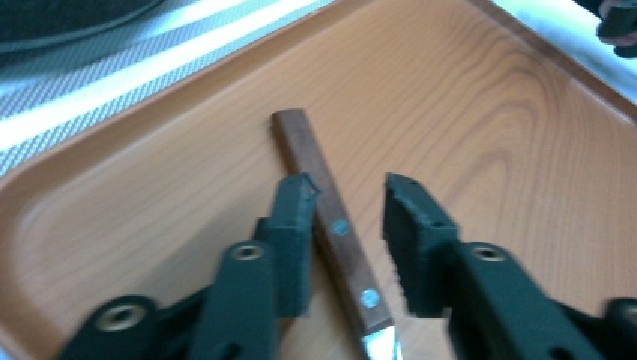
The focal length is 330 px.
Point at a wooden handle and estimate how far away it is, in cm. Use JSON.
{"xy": [338, 243], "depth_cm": 12.6}
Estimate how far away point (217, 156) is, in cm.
13.7
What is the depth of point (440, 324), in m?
0.124
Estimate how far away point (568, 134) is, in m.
0.241
